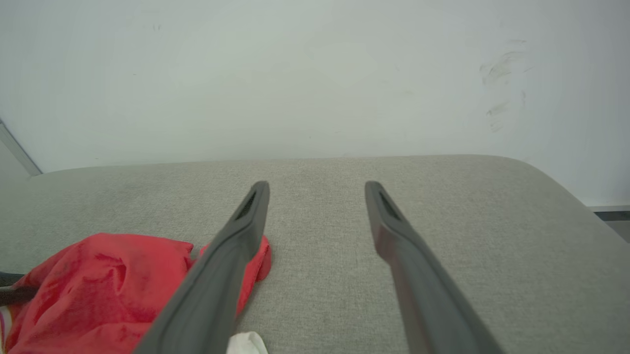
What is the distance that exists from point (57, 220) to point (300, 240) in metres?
0.39

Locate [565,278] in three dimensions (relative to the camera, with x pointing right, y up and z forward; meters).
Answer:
(0.247, -0.103, 0.222)

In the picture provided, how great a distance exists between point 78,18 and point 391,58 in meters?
0.71

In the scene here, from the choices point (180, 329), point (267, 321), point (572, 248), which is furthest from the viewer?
point (572, 248)

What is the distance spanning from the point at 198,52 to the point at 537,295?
689 mm

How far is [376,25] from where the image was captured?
1.578 ft

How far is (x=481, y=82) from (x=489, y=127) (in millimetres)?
118

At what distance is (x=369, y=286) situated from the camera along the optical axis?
230 mm

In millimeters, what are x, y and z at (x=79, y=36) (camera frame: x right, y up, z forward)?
(-555, 326, 534)

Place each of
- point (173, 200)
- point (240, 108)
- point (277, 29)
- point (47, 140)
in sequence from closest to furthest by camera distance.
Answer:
point (173, 200)
point (277, 29)
point (240, 108)
point (47, 140)

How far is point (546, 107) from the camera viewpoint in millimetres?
534

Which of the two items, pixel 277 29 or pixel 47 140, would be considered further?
pixel 47 140

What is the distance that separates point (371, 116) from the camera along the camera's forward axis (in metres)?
0.58

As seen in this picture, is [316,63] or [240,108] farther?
[240,108]

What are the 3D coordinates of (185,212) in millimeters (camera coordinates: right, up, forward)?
(-185, -55, 342)

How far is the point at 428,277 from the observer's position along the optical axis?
6.4 centimetres

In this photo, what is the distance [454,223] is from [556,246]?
4.25 inches

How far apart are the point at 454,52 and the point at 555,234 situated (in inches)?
15.57

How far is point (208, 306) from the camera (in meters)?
0.06

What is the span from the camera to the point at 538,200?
0.32m

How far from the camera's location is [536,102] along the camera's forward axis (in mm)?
529

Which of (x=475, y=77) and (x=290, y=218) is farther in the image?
(x=475, y=77)

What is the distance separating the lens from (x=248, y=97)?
58.0 centimetres
